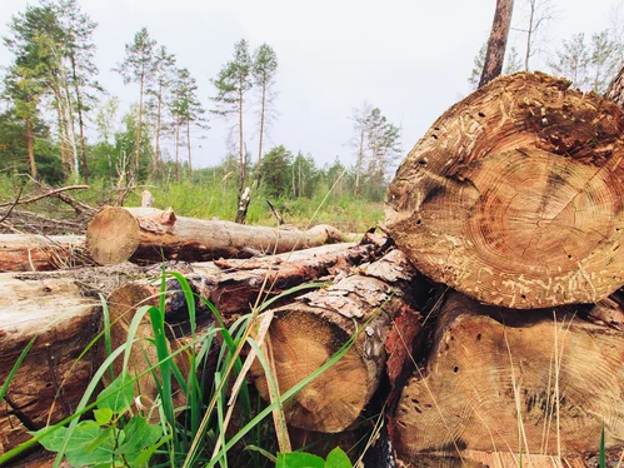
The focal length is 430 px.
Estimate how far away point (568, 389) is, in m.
0.63
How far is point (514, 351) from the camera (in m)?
0.62
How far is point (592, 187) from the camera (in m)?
0.59
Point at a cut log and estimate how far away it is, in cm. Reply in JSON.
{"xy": [529, 197], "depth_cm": 59.4}
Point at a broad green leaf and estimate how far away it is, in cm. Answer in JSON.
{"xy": [296, 463], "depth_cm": 50.5}
